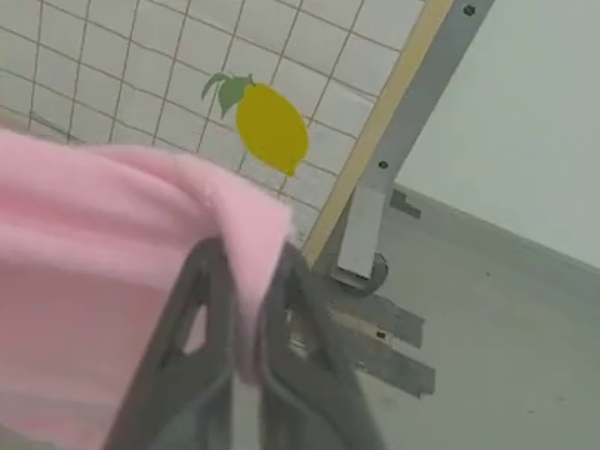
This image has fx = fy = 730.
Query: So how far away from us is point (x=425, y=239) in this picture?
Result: 0.990 m
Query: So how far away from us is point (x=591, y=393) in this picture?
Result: 0.889 m
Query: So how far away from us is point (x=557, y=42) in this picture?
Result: 0.796 m
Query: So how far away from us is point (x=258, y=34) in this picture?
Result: 0.672 m
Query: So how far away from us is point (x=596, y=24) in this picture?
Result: 0.776 m
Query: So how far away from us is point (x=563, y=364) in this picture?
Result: 0.905 m
